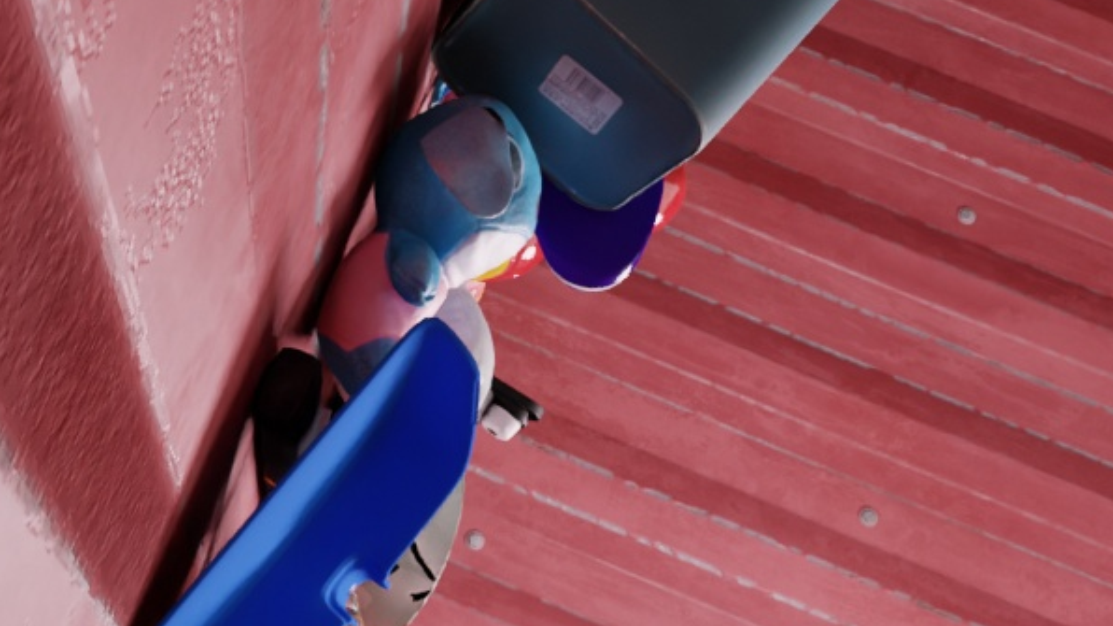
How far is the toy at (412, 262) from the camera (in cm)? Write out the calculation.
Edges: (315, 329), (530, 140)
True span ≈ 16.8 cm
Span in the image = sqrt((530 - 315)^2 + (329 - 140)^2) = 286 px
Focal length ≈ 1710 px
Depth = focal length * true span / span in the image = 1710 * 16.8 / 286 = 100.4 cm
